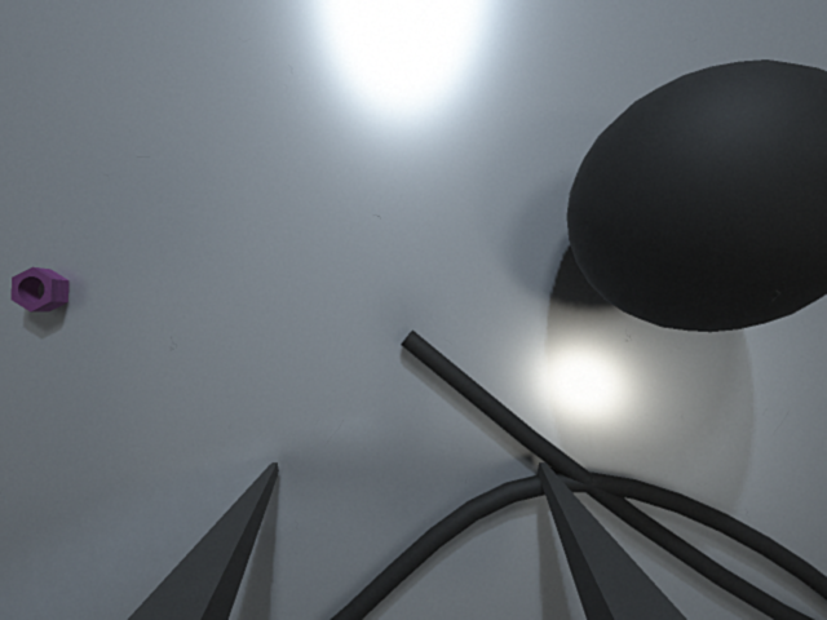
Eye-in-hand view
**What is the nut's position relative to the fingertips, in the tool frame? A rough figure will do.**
Head 13 cm to the left, 6 cm up and 2 cm forward.

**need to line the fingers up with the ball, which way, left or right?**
Pretty sure it's right.

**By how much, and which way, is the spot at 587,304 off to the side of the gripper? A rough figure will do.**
I'd say 6 cm to the right.

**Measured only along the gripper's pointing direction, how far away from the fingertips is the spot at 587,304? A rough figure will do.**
Roughly 3 cm ahead of the tips.

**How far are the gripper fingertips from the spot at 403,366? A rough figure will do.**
The fingertips are 3 cm from the spot at 403,366.

